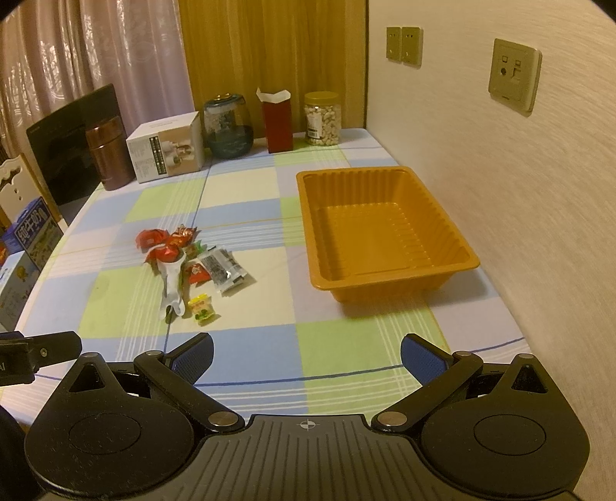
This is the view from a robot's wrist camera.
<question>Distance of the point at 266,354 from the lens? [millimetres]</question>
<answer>328</answer>
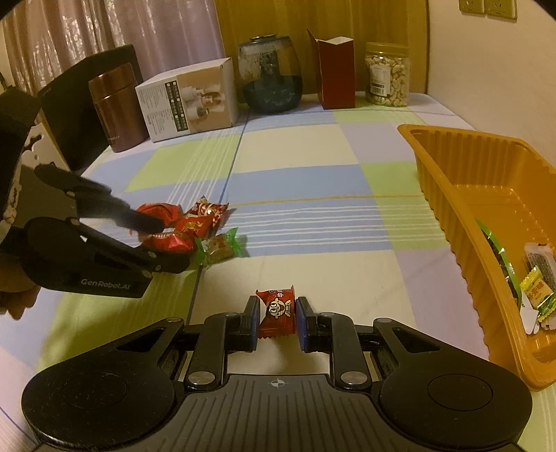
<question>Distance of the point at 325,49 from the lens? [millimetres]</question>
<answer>382</answer>
